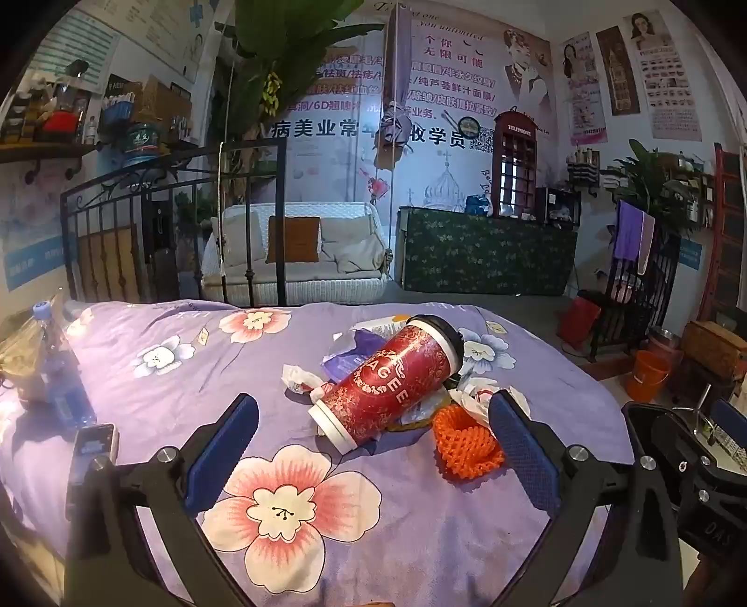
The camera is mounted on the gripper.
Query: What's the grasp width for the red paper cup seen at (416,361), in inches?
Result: 2.7 in
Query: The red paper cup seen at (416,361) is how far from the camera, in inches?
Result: 11.6 in
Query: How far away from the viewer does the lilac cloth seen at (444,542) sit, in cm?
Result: 17.3 cm
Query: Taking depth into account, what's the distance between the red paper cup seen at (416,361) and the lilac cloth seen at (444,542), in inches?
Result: 7.2 in
